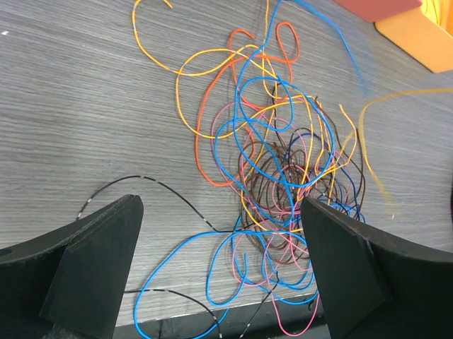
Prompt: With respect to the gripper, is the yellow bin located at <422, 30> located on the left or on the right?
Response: right

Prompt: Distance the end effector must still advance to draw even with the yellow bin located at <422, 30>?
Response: ~28.6 centimeters

